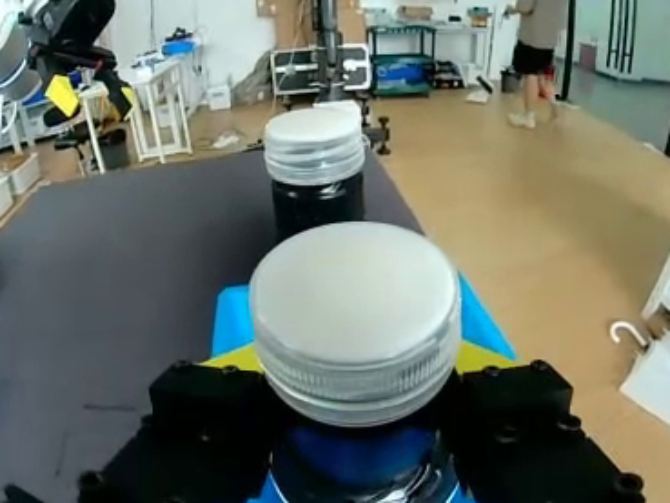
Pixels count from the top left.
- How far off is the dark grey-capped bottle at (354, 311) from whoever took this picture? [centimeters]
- Around 7.6 centimeters
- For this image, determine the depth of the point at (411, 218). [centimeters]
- Around 45.2 centimeters
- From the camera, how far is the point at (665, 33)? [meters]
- Around 1.850 meters
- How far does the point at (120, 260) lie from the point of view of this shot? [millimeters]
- Around 416 millimeters
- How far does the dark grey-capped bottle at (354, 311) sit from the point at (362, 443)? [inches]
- Around 1.3 inches
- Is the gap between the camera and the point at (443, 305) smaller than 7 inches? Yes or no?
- Yes
